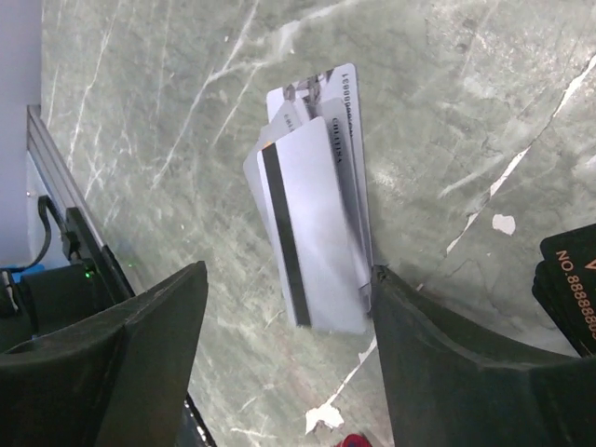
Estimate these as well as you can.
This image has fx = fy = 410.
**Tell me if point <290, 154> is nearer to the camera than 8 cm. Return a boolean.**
false

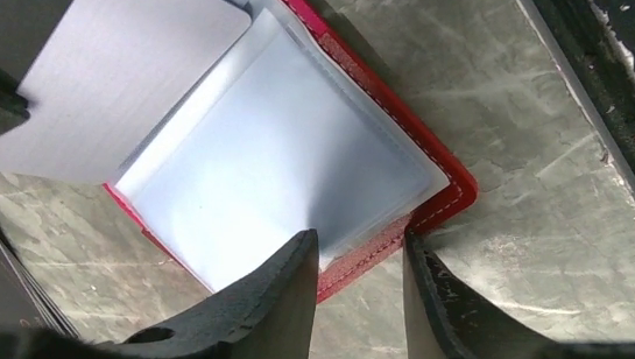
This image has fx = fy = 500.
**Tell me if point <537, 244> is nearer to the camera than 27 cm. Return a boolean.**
true

